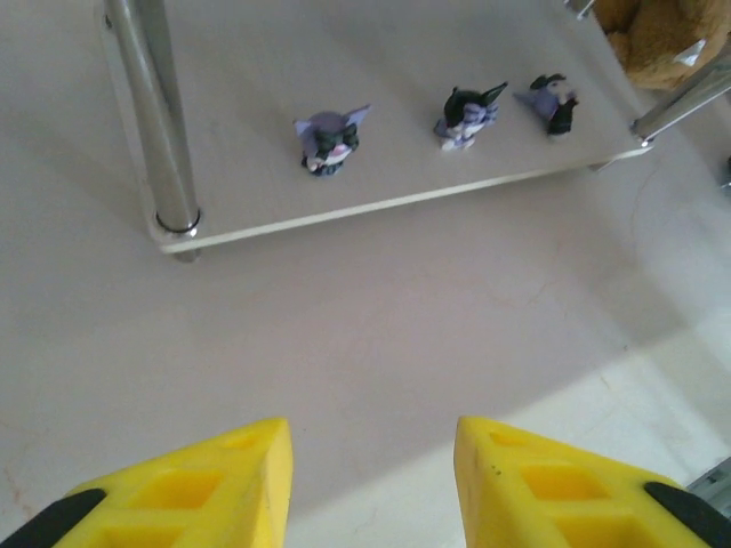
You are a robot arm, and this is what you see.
Q: Of the two, the spot at pixel column 221, row 498 and the metal shelf leg seen at column 153, row 114, which one is farther back? Answer in a sentence.
A: The metal shelf leg seen at column 153, row 114 is the more distant one.
Q: Of the two, the spot at pixel column 609, row 86 and the spot at pixel column 514, row 400, which one is farther back? Tell me briefly.
A: The spot at pixel column 609, row 86, by depth.
Q: Is the spot at pixel column 213, row 248 more remote from the camera than the spot at pixel column 541, row 267?
A: no
Q: Please report the distance between the lens and the spot at pixel column 166, row 407. In cm, please. Tell me briefly.
A: About 32.1 cm from the camera.
Q: What is the direct line distance between the spot at pixel column 221, row 498 and the metal shelf leg seen at column 153, row 114 in cm? Tell me briefly.
A: Straight line: 16.6 cm.
Q: What is the direct line distance between the spot at pixel column 609, row 86 and the spot at pixel column 514, row 400 in cm? Tell me briefly.
A: Around 34.5 cm.
Q: How far off is the spot at pixel column 166, row 407 from the spot at pixel column 109, row 231 in cm? Tell me briefly.
A: Around 14.2 cm, point to point.
